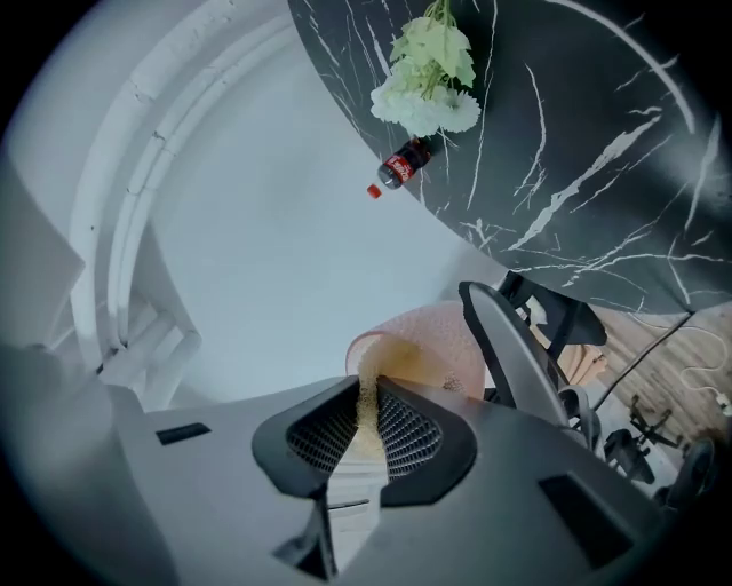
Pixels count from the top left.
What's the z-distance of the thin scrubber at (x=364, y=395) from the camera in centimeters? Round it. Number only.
10

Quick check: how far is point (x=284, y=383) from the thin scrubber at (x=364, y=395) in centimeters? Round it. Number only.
124

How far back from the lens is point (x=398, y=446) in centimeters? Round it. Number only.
7

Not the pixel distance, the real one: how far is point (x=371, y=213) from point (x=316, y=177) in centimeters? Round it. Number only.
28

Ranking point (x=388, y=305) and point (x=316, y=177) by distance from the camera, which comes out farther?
point (x=388, y=305)

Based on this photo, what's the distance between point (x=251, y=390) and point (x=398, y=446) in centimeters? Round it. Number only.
142

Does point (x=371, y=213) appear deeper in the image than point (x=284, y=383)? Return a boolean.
false

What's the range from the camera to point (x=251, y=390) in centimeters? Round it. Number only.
101

